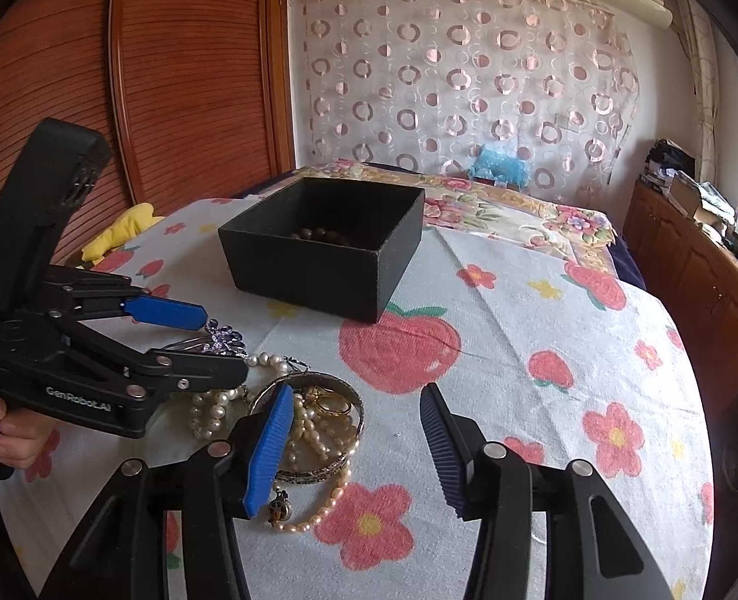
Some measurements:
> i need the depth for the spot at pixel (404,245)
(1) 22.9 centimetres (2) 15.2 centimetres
(1)
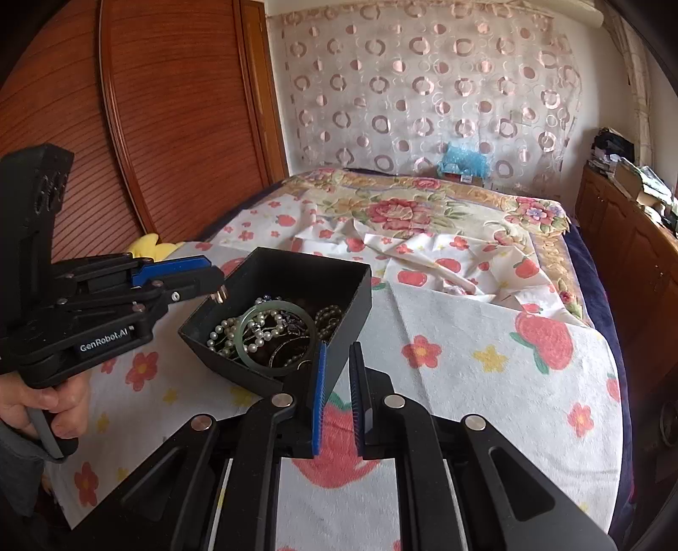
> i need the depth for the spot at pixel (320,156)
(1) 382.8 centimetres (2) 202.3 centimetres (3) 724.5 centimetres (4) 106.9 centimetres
(2)
